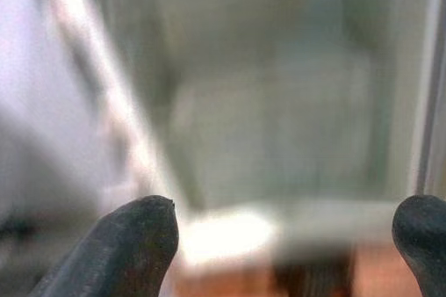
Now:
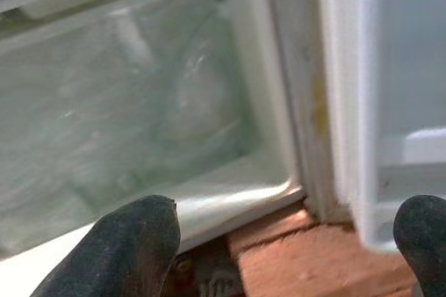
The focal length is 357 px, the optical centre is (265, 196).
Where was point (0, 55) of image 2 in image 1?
[253, 116]
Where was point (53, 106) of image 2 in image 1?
[264, 145]
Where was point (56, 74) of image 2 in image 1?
[274, 128]
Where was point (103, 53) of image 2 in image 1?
[302, 122]
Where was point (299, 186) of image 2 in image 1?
hidden
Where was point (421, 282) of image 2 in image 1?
on the gripper
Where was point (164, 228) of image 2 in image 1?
on the gripper
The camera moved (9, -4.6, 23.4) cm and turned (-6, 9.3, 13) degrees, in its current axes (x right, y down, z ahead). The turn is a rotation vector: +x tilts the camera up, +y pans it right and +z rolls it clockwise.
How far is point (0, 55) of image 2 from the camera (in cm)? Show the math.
Match in image 1: (253, 116)
Lens distortion: small
Corrected for the turn = (253, 116) rotated by (6, -9.3, -13) degrees = (170, 85)
Disparity in x = 170 - 0 = 170 px
Pixels from centre = 170 - 265 = -95 px
Depth = (focal length × move right - pixels from centre × move ahead) / disparity = (357 × 9 - (-95) × 23.4) / 170 = (3213 - (-2223)) / 170 = 5436 / 170 = 32.0 cm
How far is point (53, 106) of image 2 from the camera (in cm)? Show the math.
Match in image 1: (264, 145)
Lens distortion: small
Corrected for the turn = (264, 145) rotated by (6, -9.3, -13) degrees = (189, 114)
Disparity in x = 189 - 53 = 136 px
Pixels from centre = 189 - 265 = -76 px
Depth = (focal length × move right - pixels from centre × move ahead) / disparity = (357 × 9 - (-76) × 23.4) / 136 = (3213 - (-1778.4)) / 136 = 4991.4 / 136 = 36.7 cm
